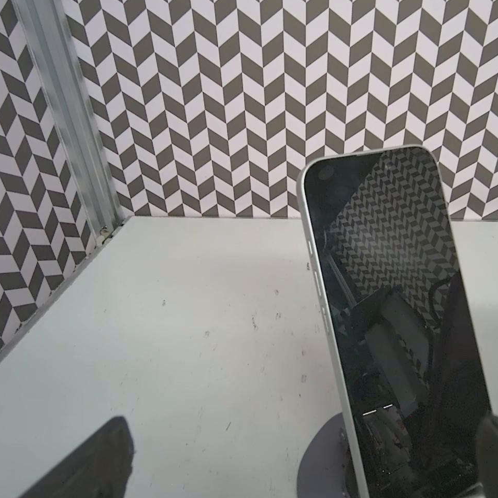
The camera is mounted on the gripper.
left or right from the gripper to the phone located at [385, 267] = right
remaining stroke from the jaw tips to the phone located at [385, 267] = 7.3 cm
the phone located at [385, 267] vertical offset from gripper line, tool frame = 0.4 cm up
